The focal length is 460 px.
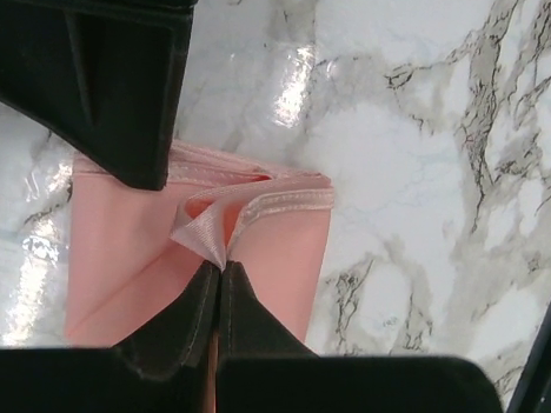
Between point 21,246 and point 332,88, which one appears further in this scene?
point 332,88

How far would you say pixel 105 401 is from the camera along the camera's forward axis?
0.04 m

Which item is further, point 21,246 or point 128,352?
point 21,246

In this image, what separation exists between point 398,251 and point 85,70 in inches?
6.03

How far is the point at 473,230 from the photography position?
0.724 feet

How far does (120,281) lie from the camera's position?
0.515 ft

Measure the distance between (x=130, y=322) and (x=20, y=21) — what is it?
0.10 metres

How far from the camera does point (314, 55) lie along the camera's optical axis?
185 millimetres

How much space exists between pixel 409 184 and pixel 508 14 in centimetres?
8.6

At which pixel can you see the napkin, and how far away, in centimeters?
(276, 244), 16.2 centimeters

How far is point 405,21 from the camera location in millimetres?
194

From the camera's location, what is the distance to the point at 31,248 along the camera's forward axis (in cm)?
16.3

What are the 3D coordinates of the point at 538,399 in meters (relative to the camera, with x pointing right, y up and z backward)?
(0.139, -0.103, -0.251)

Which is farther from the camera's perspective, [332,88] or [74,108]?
[332,88]

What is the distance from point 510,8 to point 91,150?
187mm

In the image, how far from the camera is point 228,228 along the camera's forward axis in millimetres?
141

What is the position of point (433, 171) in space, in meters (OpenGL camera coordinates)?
(0.070, 0.016, -0.209)

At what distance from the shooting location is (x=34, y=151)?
159mm
